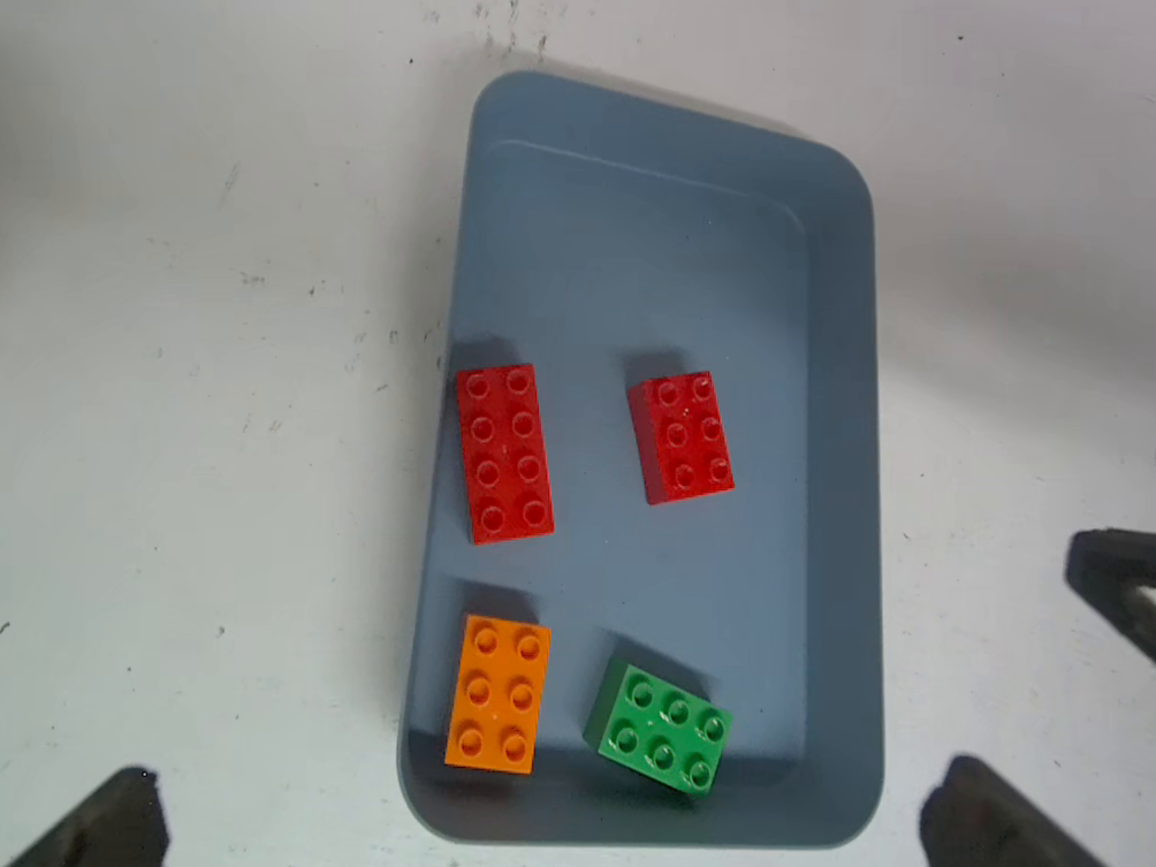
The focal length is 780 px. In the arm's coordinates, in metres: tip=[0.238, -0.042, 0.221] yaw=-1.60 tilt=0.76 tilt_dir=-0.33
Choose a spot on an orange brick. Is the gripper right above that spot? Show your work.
Orange brick: at (508, 647)
Spot straight below the gripper: (399, 645)
Offset right in the image ≈ 0.037 m
Offset up in the image ≈ 0.000 m
Image right, in the arm's axes = (cos(yaw), sin(yaw)) = (cos(-1.60), sin(-1.60)) = (-0.029, -1.000)
Image up, in the arm's axes = (-sin(yaw), cos(yaw)) = (1.000, -0.029)
Move = offset right · image right + offset up · image up = 0.037 · (-0.029, -1.000) + 0.000 · (1.000, -0.029) = (-0.001, -0.037) m
New position = tip + move = (0.238, -0.042) + (-0.001, -0.037) = (0.237, -0.079) m
Distance to move = √((-0.001)² + (-0.037)²) = 0.037 m
Lined up (within 0.02 m)? 0.037 ≥ 0.02, so no
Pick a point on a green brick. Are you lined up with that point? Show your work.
Green brick: at (653, 729)
Spot straight below the gripper: (399, 645)
Offset right in the image ≈ 0.094 m
Offset up in the image ≈ -0.029 m
Image right, in the arm's axes = (cos(yaw), sin(yaw)) = (cos(-1.60), sin(-1.60)) = (-0.029, -1.000)
Image up, in the arm's axes = (-sin(yaw), cos(yaw)) = (1.000, -0.029)
Move = offset right · image right + offset up · image up = 0.094 · (-0.029, -1.000) + (-0.029) · (1.000, -0.029) = (-0.032, -0.093) m
New position = tip + move = (0.238, -0.042) + (-0.032, -0.093) = (0.206, -0.135) m
Distance to move = √((-0.032)² + (-0.093)²) = 0.098 m
Lined up (within 0.02 m)? 0.098 ≥ 0.02, so no
